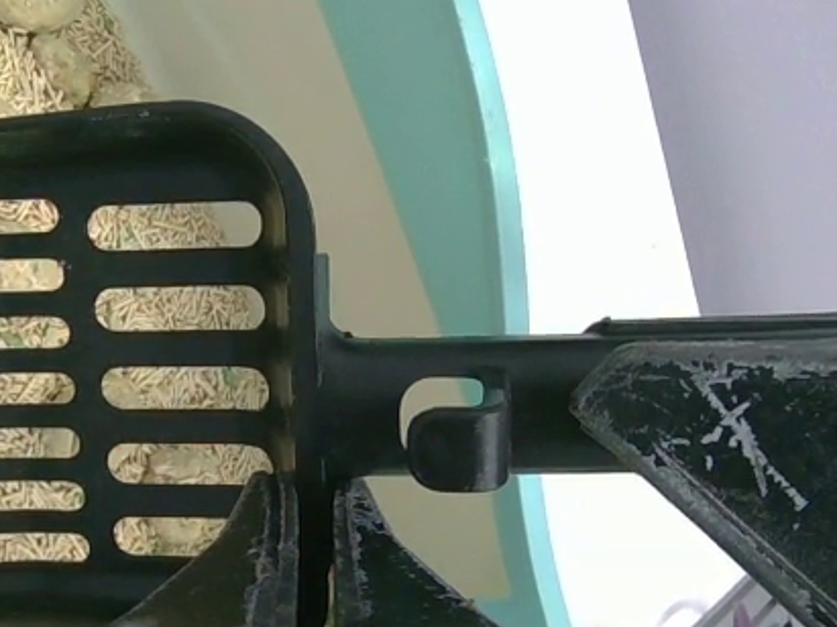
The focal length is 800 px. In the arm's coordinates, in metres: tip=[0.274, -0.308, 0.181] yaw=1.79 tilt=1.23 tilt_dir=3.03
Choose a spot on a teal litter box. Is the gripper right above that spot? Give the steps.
Teal litter box: at (324, 19)
Where the gripper would land: (319, 491)
Offset right in the image ≈ 0.053 m
Offset up in the image ≈ 0.163 m
Image right, in the arm's axes = (cos(yaw), sin(yaw)) = (cos(1.79), sin(1.79)) = (-0.217, 0.976)
Image up, in the arm's axes = (-sin(yaw), cos(yaw)) = (-0.976, -0.217)
Move = offset right * image right + offset up * image up = 0.053 * (-0.217, 0.976) + 0.163 * (-0.976, -0.217) = (-0.171, 0.016) m
Target = tip + move = (0.274, -0.308) + (-0.171, 0.016) = (0.103, -0.292) m
Length of the move = sqrt((-0.171)^2 + 0.016^2) = 0.172 m
Lined up (within 0.02 m)? 0.172 >= 0.02, so no
